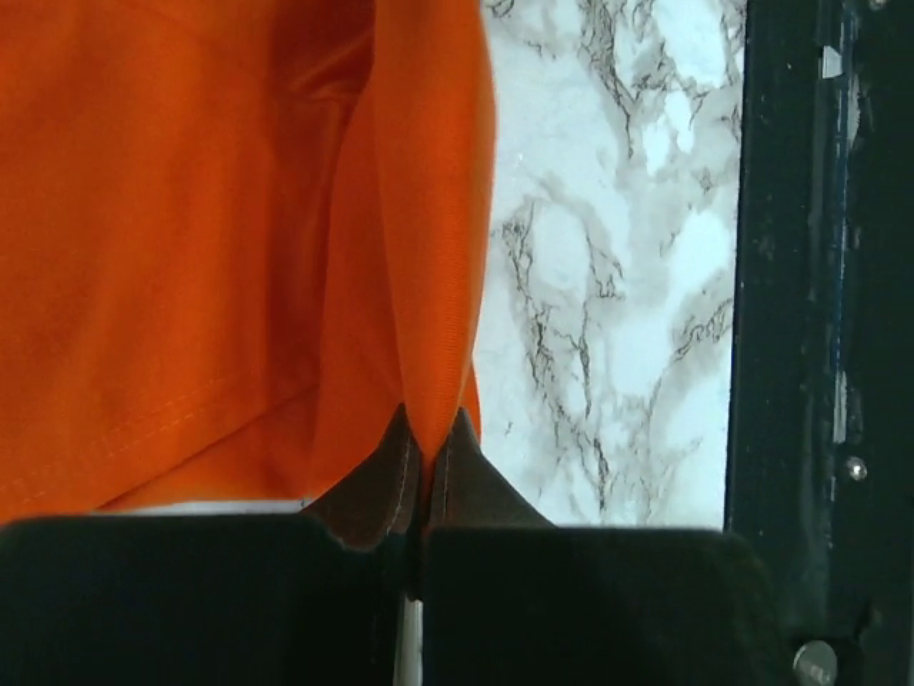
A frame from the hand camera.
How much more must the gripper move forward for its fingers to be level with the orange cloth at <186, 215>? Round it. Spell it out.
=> three inches
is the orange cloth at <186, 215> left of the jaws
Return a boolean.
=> true
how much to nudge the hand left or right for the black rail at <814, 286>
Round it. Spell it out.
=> right: seven inches
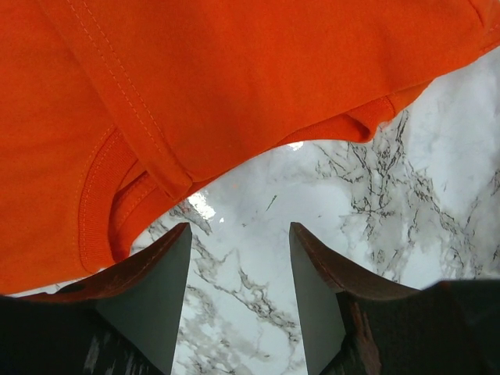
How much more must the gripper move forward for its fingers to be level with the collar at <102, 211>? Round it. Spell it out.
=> one inch
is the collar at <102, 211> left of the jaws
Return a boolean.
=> true
